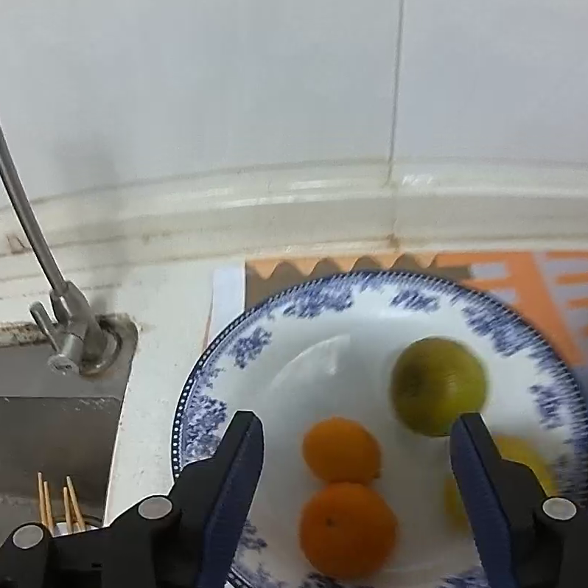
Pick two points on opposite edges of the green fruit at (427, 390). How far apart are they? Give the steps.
Physical span ≈ 4.6 cm
Endpoints: (396, 413), (475, 356)
Span in pixels = sqrt((475 - 396)^2 + (413 - 356)^2) = 97 px
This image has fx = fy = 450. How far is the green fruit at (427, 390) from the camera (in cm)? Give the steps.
Distance = focal length * physical span / span in pixels = 450 * 4.6 / 97 = 21.3 cm
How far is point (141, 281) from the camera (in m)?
0.31
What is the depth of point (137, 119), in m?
0.26
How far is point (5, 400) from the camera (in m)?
0.25
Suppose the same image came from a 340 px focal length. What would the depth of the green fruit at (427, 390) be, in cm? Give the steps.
Distance = focal length * physical span / span in pixels = 340 * 4.6 / 97 = 16.1 cm
